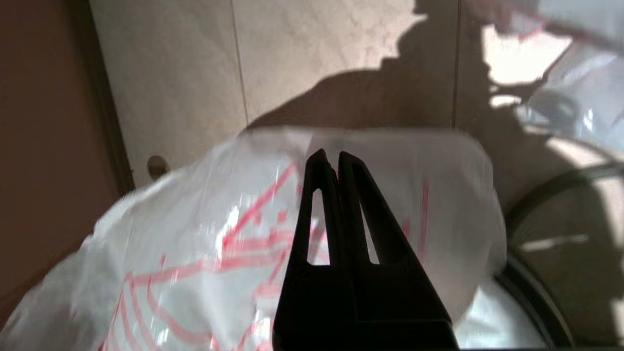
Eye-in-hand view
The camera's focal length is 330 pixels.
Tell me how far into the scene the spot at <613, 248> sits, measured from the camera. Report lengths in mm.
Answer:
380mm.
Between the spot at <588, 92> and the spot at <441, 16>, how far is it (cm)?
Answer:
16.3cm.
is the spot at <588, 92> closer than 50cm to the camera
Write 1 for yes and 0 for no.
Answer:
1
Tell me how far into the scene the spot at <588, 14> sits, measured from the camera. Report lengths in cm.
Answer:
31.8cm.
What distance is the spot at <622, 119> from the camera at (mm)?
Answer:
292mm.
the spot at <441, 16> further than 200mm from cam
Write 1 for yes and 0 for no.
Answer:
1
